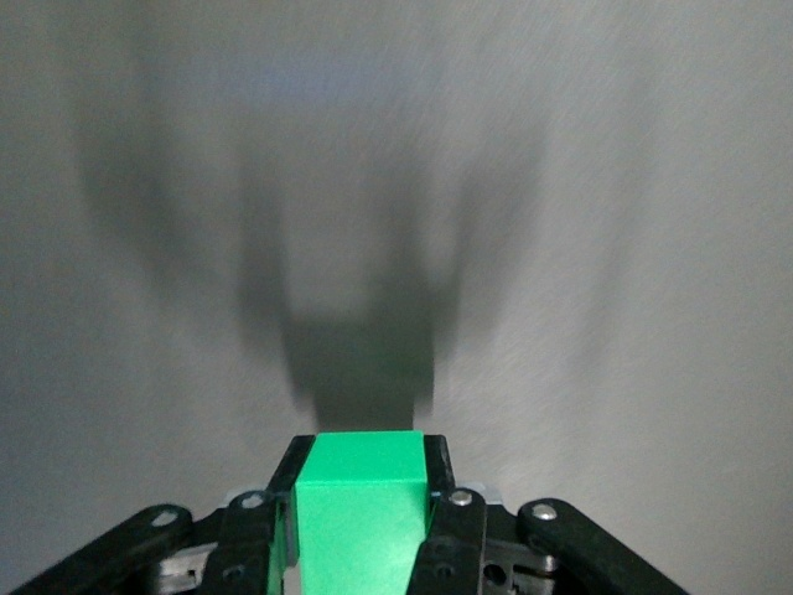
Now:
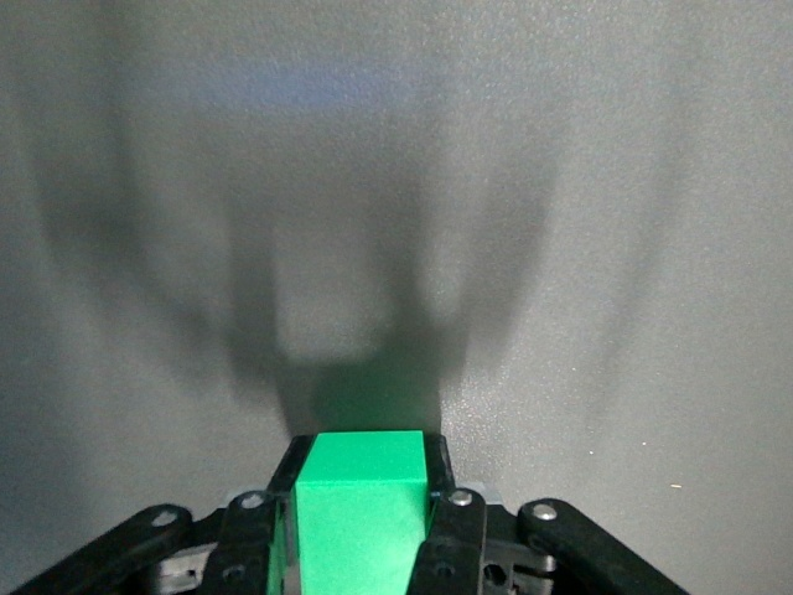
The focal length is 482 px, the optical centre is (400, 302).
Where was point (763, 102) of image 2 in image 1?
[638, 329]
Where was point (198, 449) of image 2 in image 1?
hidden
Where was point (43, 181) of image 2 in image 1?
[114, 385]
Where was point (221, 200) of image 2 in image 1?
[239, 396]
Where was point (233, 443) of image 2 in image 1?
hidden
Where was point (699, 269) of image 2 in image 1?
[605, 439]
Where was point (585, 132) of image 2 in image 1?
[505, 349]
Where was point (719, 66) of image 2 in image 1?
[601, 306]
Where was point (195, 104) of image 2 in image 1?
[220, 336]
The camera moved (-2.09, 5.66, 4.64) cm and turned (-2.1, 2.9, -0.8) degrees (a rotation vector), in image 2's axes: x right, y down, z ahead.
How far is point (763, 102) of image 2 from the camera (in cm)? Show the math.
Same point in image 1: (638, 329)
Lens distortion: small
With the camera's turn undone = (638, 329) rotated by (2.1, -2.9, 0.8) degrees = (608, 314)
Parallax in y = 314 - 102 = 212 px
Pixels from centre = 314 - 302 = 12 px
Depth = (focal length * move down - pixels from centre * move ahead) / parallax = (482 * 5.66 - 12 * 4.64) / 212 = (2728.12 - 55.68) / 212 = 2672.44 / 212 = 12.6 cm
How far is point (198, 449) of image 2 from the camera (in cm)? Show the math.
Same point in image 1: hidden, so can't triangulate
Estimated depth ≈ 16.5 cm
